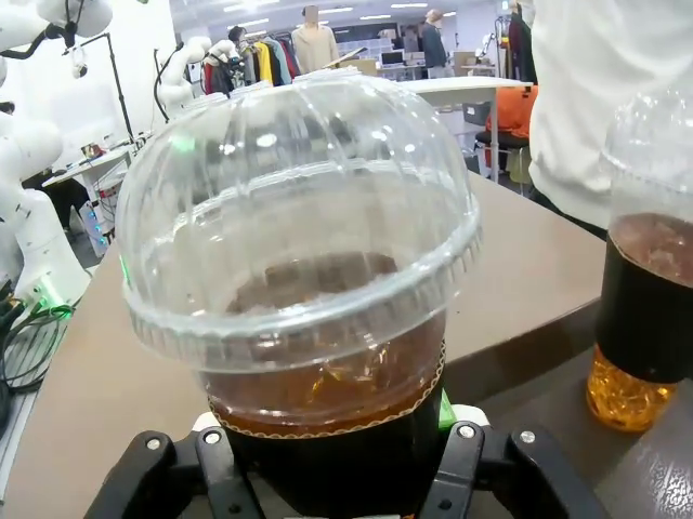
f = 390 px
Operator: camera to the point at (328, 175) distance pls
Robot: 7.8 cm.
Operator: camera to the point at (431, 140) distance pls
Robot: 8.4 cm.
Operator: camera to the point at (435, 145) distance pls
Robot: 8.4 cm.
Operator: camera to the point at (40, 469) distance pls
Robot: 20.0 cm.
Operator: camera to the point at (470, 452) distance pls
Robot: 8.8 cm.
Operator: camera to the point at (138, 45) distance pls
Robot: 209.0 cm.
